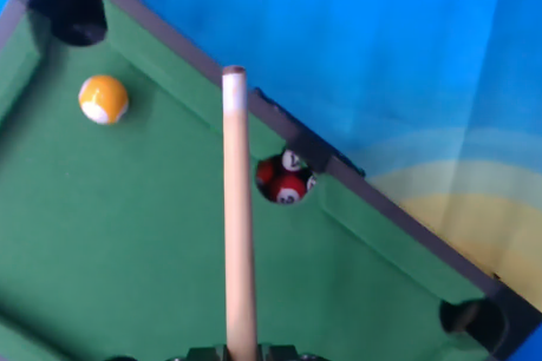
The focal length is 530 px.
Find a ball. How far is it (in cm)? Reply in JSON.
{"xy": [104, 100], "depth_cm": 28.3}
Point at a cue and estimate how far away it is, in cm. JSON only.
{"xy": [239, 220], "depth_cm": 17.7}
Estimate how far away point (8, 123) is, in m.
0.31
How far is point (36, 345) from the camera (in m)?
0.33
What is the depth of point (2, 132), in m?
0.31
